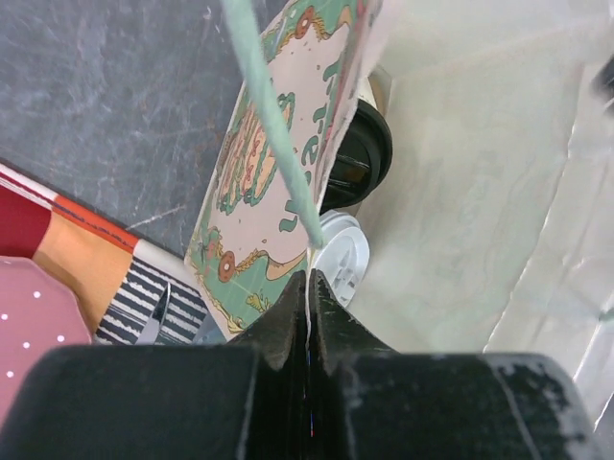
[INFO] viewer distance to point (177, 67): 0.39 meters
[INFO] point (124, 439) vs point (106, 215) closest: Point (124, 439)
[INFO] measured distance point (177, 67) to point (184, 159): 0.10 meters
